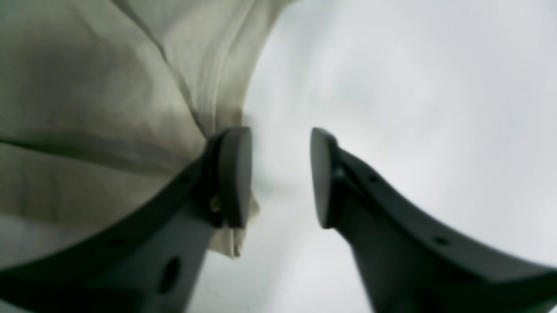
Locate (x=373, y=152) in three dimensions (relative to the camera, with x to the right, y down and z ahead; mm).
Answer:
(72, -3, 181)

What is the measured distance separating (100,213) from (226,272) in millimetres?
92

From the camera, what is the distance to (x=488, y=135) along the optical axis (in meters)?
0.196

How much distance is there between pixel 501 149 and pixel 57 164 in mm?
310

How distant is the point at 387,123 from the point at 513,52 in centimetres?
12.4

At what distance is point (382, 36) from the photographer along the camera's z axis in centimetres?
17.0

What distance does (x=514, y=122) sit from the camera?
19.8 cm

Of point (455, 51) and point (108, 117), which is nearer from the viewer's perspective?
point (108, 117)

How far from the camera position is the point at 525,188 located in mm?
207

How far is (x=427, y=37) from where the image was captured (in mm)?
177

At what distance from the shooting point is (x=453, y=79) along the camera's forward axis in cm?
18.5

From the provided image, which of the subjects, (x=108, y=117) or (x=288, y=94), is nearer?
(x=108, y=117)

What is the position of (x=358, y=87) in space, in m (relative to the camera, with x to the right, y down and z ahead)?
(0.057, -0.050, 0.172)

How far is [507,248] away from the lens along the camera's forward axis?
0.696 feet

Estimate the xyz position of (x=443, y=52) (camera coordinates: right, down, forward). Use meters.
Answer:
(0.125, -0.079, 0.180)

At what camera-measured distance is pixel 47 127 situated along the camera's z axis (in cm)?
11.4

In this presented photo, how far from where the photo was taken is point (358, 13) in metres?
0.164

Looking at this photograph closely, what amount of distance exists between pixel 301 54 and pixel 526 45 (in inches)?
7.51

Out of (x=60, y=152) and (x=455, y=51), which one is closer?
(x=60, y=152)

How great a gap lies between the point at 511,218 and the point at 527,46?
0.146 m

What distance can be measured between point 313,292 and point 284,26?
19.6cm
